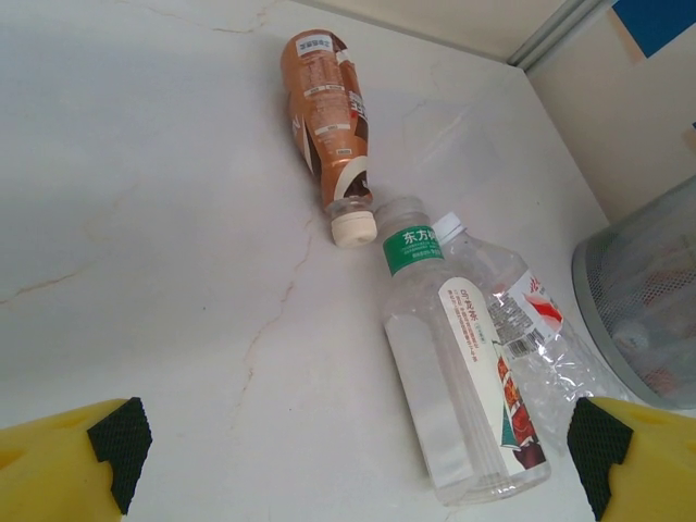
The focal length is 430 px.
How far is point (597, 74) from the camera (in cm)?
62.7
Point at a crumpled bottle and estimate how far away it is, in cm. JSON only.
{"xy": [527, 315], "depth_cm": 30.4}
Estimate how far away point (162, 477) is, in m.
0.203
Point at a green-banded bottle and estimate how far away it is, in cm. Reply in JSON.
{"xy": [457, 381], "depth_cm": 24.8}
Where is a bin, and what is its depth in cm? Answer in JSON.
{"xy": [642, 305], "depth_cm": 40.3}
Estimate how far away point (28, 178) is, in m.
0.230
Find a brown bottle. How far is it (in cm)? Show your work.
Location: (326, 109)
Opposite edges: (307, 30), (357, 244)
Apparent span = sqrt((357 - 307)^2 + (244 - 30)^2) = 220 px
Actual span ≈ 16.6 cm
Depth = focal length * actual span / apparent span = 430 * 16.6 / 220 = 32.4 cm
